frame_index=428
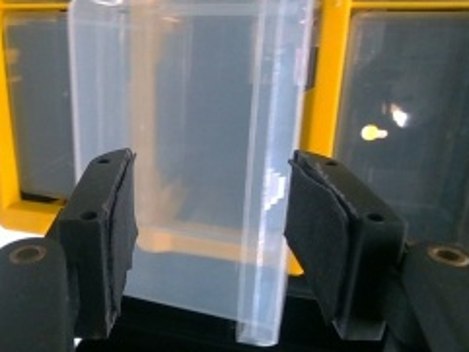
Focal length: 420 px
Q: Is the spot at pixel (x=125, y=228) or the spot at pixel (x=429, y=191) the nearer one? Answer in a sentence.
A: That's the spot at pixel (x=125, y=228).
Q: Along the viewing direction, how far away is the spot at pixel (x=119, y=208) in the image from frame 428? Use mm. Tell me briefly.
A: 85mm from the camera.
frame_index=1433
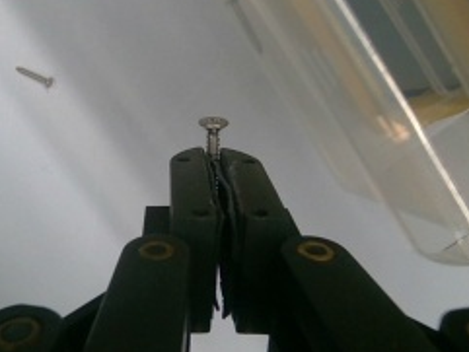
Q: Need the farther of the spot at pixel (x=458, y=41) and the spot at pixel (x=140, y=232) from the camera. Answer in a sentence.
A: The spot at pixel (x=140, y=232) sits farther back.
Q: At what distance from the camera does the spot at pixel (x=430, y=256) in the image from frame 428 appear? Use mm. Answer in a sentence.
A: I'd say 72mm.
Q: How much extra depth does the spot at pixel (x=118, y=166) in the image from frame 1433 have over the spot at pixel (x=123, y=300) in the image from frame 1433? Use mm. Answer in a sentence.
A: My estimate is 217mm.
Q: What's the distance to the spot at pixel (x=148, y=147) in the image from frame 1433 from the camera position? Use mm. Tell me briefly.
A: Approximately 282mm.
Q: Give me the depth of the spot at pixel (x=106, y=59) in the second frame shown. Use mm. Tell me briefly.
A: 270mm from the camera.
